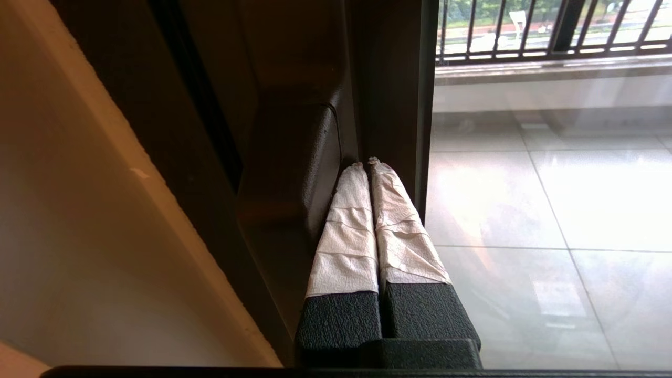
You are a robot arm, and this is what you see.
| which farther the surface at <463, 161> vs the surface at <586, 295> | The surface at <463, 161> |
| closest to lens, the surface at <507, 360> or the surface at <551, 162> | The surface at <507, 360> |
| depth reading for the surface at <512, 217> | 1.45 m |
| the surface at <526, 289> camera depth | 1.21 m |
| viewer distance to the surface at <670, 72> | 1.77 m |
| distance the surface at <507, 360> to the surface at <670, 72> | 1.84 m |
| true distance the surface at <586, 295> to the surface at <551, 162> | 0.72 m |
